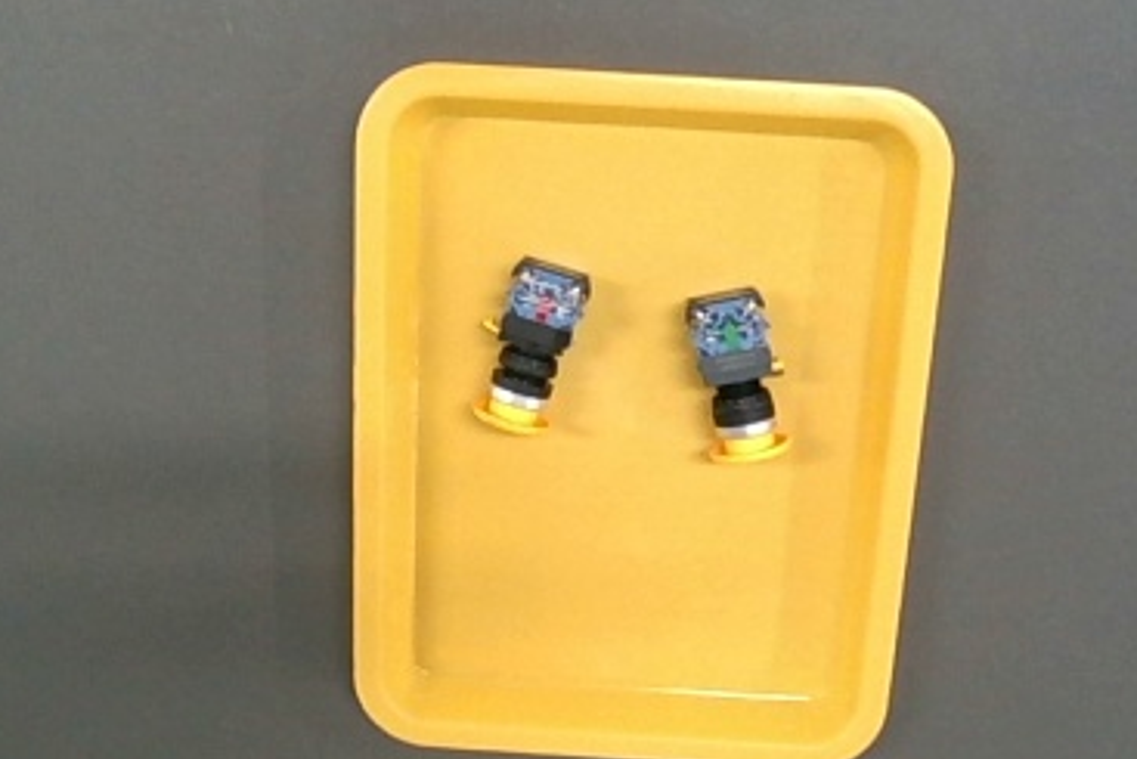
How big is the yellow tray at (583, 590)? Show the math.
True span ≈ 33.3 cm
Edge pixels: (619, 757), (659, 77)
Span in the image = √((659 - 619)² + (757 - 77)²) = 681 px
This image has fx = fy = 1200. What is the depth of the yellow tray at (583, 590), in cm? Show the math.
Depth = focal length · true span / span in the image = 1200 · 33.3 / 681 = 58.7 cm
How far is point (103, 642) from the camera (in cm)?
62.9
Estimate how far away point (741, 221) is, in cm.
56.2
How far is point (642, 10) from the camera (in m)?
0.54
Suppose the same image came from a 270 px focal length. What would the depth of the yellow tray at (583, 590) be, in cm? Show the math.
Depth = focal length · true span / span in the image = 270 · 33.3 / 681 = 13.2 cm
